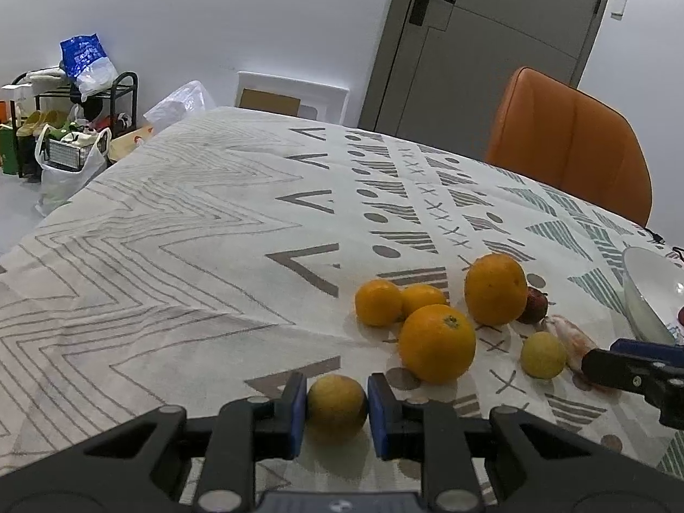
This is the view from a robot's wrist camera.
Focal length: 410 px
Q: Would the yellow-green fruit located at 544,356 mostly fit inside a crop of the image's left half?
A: no
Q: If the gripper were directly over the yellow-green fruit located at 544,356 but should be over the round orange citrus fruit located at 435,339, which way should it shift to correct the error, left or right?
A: left
